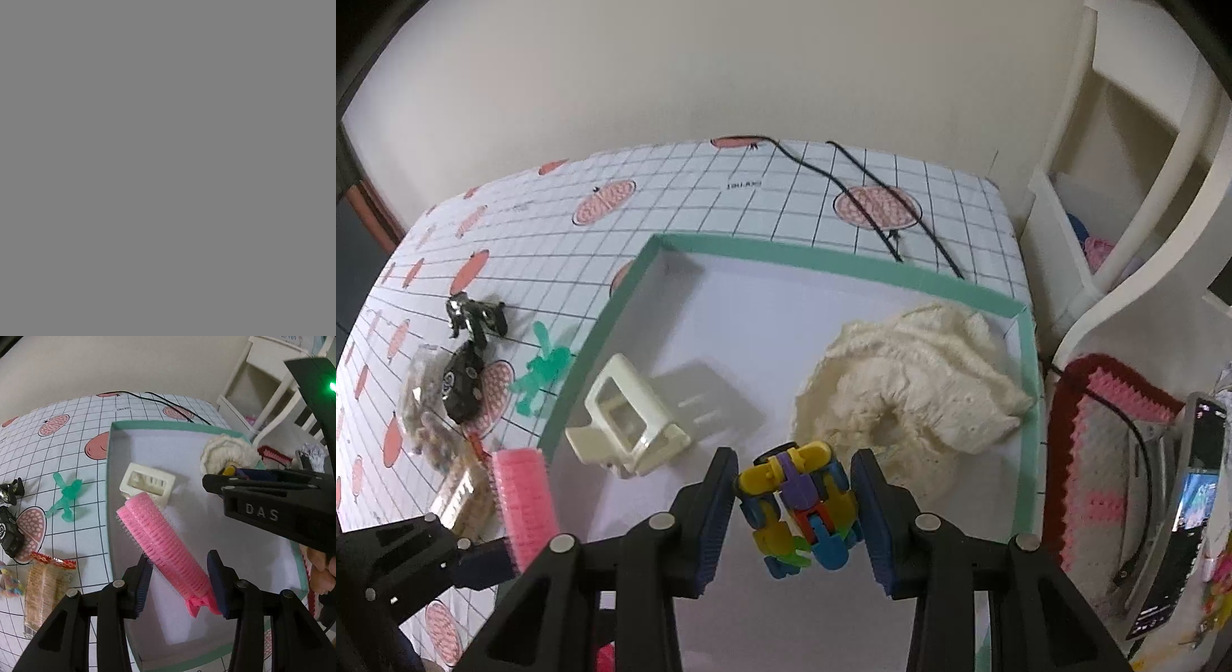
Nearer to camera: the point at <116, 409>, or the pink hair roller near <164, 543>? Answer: The pink hair roller near <164, 543>
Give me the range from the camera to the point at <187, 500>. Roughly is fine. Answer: About 7 in
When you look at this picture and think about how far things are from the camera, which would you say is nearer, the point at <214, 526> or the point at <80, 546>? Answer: The point at <80, 546>
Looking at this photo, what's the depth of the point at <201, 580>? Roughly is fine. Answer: About 4 in
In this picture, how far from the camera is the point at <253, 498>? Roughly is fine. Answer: About 3 in
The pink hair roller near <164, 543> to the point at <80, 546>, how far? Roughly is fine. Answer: About 4 in
